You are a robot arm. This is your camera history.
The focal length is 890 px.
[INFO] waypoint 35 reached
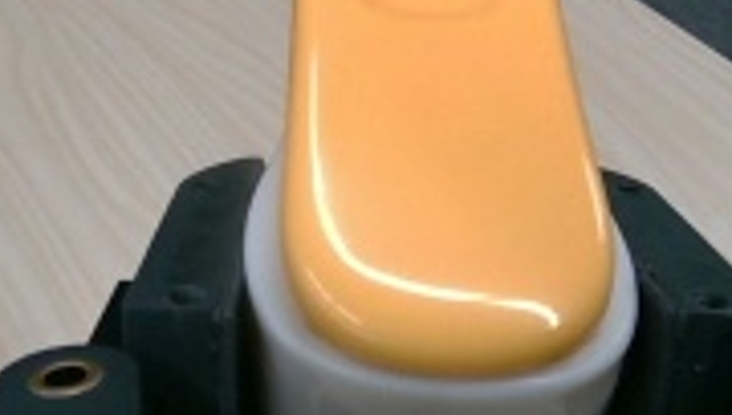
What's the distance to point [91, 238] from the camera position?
Around 390 mm

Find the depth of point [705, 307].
Around 74 mm

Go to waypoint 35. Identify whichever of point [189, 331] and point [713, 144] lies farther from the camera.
Point [713, 144]

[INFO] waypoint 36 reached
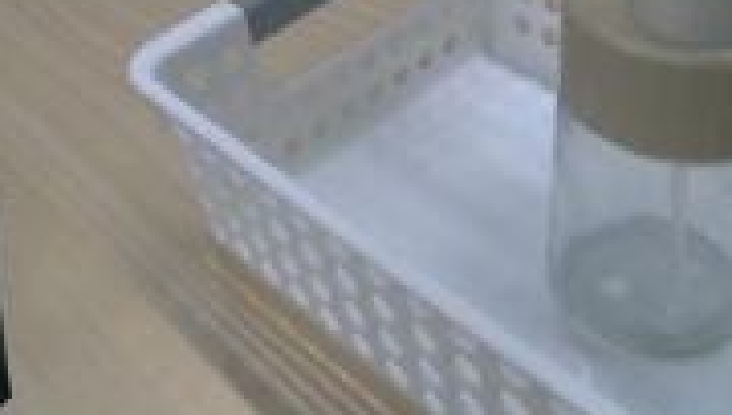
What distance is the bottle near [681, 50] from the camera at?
Around 192 mm

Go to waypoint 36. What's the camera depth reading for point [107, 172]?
Around 347 mm

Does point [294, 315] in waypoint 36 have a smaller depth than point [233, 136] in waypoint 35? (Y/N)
Y

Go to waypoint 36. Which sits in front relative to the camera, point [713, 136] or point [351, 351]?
Point [713, 136]

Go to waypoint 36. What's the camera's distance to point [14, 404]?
Around 270 mm

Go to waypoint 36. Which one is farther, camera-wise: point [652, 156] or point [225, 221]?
Point [225, 221]

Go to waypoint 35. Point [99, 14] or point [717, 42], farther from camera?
Point [717, 42]

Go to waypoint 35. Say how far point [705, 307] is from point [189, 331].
Around 42 mm

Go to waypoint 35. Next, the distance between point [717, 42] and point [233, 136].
Around 1346 mm

